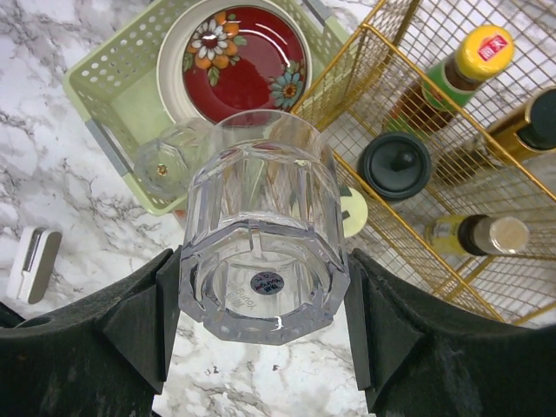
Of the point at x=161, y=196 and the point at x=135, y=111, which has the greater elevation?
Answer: The point at x=161, y=196 is higher.
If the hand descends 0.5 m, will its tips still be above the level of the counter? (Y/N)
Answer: N
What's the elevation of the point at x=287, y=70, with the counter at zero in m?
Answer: Its height is 0.020 m.
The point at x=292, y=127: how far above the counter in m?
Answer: It's 0.291 m up.
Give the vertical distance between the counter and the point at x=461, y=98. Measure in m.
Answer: It's 0.185 m up.
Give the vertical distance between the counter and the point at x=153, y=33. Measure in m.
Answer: It's 0.053 m up.
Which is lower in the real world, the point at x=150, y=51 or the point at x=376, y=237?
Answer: It's the point at x=376, y=237.
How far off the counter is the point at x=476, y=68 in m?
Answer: Its height is 0.225 m.
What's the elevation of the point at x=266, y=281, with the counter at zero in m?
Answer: Its height is 0.323 m.
